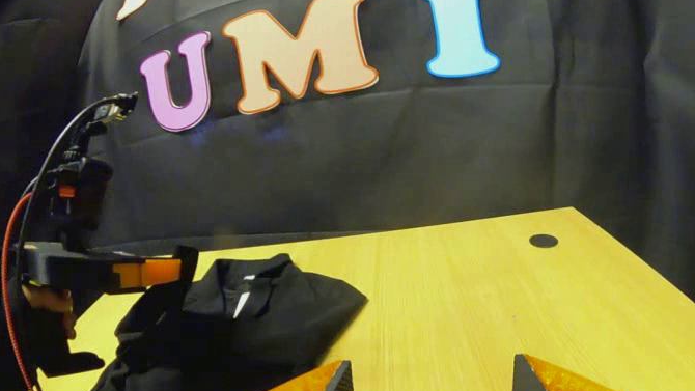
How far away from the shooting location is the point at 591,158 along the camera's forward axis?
0.67m

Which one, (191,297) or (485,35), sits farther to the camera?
(485,35)

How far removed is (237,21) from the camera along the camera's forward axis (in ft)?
2.54

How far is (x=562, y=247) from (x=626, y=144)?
43.1 cm

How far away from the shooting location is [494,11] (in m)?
0.64

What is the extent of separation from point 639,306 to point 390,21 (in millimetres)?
796

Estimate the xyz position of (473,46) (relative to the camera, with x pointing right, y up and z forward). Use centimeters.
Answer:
(25.9, 39.8, 67.5)

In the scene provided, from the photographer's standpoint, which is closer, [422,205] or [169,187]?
[422,205]

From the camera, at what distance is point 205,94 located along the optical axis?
850mm

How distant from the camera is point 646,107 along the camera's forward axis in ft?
1.93

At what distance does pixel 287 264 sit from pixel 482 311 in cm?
35.1

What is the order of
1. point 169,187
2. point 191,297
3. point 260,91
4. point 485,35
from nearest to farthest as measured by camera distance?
1. point 191,297
2. point 485,35
3. point 260,91
4. point 169,187

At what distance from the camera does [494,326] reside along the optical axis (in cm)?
34.5

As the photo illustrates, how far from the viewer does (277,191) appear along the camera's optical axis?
2.904 feet

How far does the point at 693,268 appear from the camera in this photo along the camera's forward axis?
0.48 metres

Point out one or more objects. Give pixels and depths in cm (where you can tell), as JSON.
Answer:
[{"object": "sleeve", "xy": [145, 329]}, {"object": "jacket", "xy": [274, 313], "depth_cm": 46.3}, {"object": "red cable", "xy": [4, 274]}]

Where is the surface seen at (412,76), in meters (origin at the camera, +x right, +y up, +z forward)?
(0.133, 0.313, 0.731)

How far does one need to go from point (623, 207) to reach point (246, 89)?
1.04 metres
